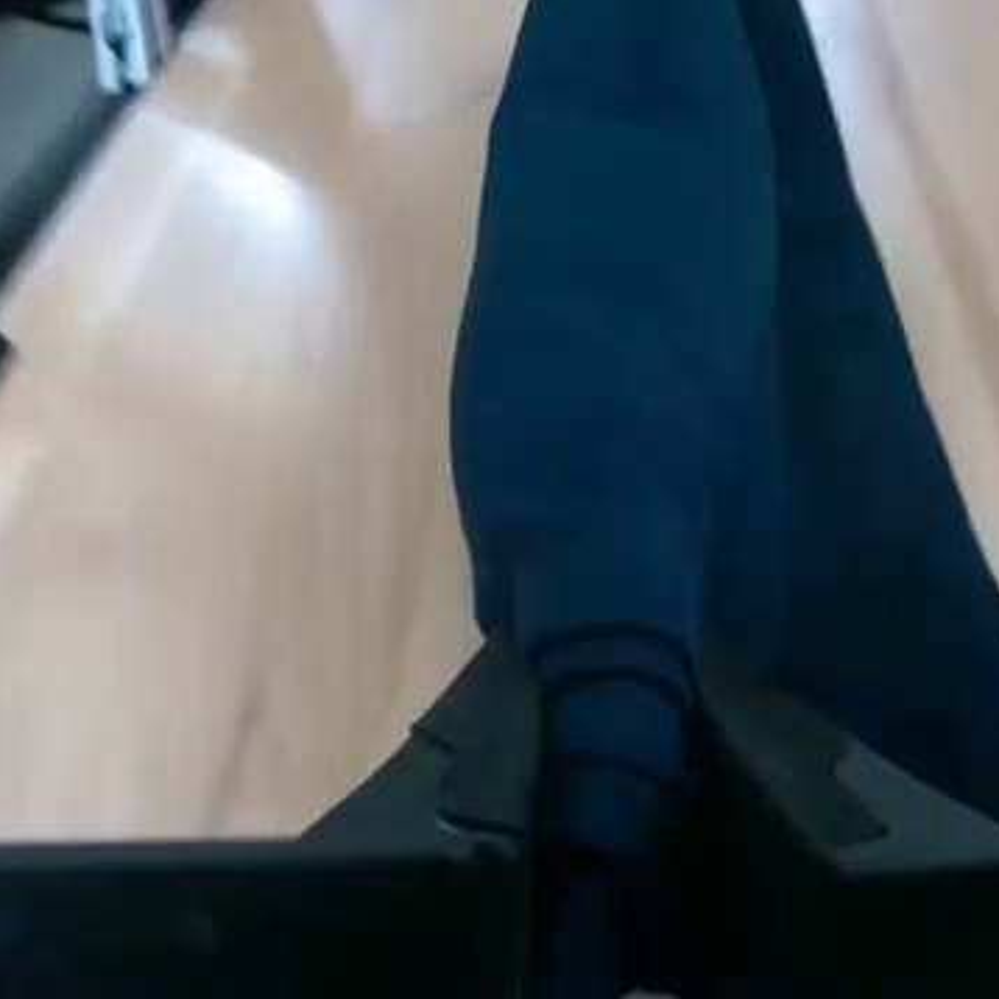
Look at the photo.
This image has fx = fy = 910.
### Still short of the towel seen at [665, 361] after the jaws advance 2 cm straight ahead? Reply YES or NO.
YES

### In camera terms, does the TCP go up or down to point at the towel seen at [665, 361]?
up

### What direction, left or right, puts the gripper in line with the towel seen at [665, 361]?
right

